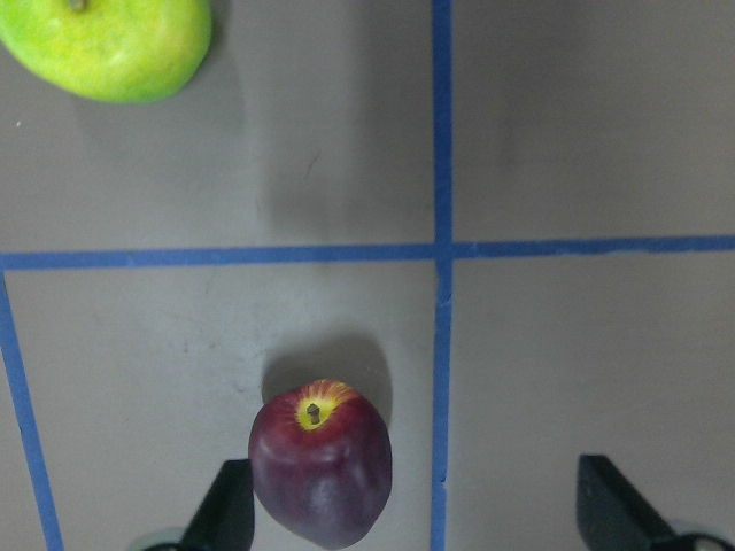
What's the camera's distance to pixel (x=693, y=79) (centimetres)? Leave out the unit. 24.1
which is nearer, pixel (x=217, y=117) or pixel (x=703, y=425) pixel (x=217, y=117)
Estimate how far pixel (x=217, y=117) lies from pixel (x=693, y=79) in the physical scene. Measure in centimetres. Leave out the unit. 21.4
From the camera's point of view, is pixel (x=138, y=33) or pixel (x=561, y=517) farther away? pixel (x=561, y=517)
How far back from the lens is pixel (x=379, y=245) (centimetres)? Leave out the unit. 25.1
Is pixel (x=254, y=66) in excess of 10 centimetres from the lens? yes
